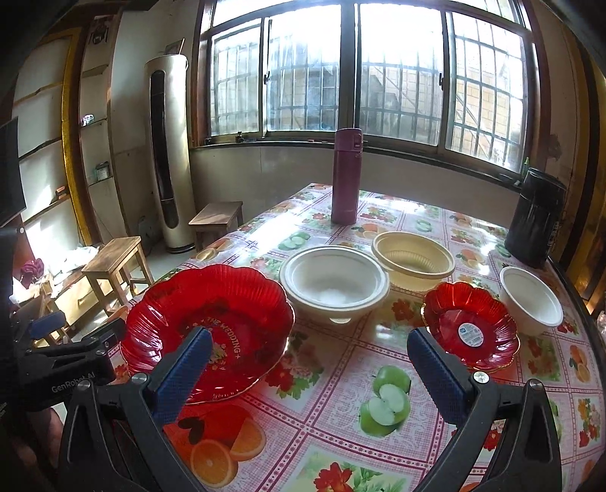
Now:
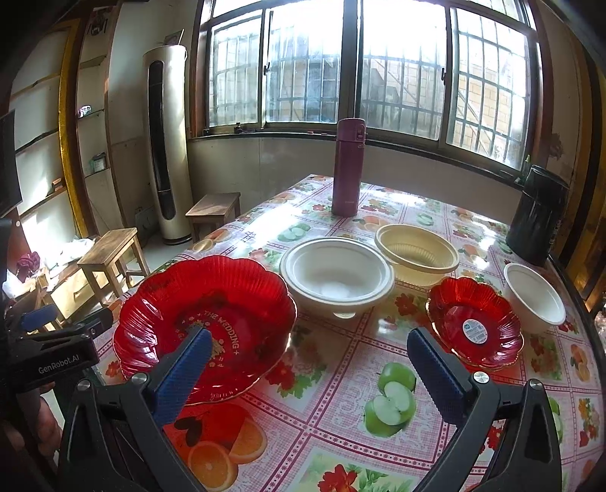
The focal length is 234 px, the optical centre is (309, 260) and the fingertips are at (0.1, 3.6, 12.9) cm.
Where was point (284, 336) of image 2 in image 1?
[282, 340]
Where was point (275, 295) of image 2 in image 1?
[274, 302]
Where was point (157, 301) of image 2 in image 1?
[162, 308]
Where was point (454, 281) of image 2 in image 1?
[450, 286]
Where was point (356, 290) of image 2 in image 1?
[353, 296]
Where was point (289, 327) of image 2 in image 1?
[287, 332]
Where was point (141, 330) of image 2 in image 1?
[147, 335]
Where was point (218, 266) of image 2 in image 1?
[220, 274]
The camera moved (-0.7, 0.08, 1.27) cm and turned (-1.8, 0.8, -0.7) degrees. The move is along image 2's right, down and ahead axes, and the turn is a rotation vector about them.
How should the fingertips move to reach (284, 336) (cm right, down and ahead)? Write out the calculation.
Match in image 1: (282, 340)
Lens distortion: small
With the camera's turn undone = (282, 340) rotated by (1.8, -0.8, 0.7) degrees = (278, 332)
Disparity in x = 278 − 284 = -6 px, too small to triangulate
Depth ≈ 20.4 cm
Right of the camera ≈ -2.3 cm
Down from the camera ≈ 6.9 cm
From the fingertips = (right, down, depth) − fingertips = (-2.3, 6.9, 20.4) − (0.1, 3.6, 12.9) = (-2.4, 3.3, 7.5) cm
Between the fingers? no
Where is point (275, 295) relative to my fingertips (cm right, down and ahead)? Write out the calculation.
Match in image 1: (274, 302)
Lens distortion: small
With the camera's turn undone = (274, 302) rotated by (1.8, -0.8, 0.7) degrees = (270, 294)
Disparity in x = 270 − 275 = -5 px, too small to triangulate
Depth ≈ 26.4 cm
Right of the camera ≈ -3.9 cm
Down from the camera ≈ 4.1 cm
From the fingertips = (right, down, depth) − fingertips = (-3.9, 4.1, 26.4) − (0.1, 3.6, 12.9) = (-4.0, 0.5, 13.5) cm
Between the fingers? no
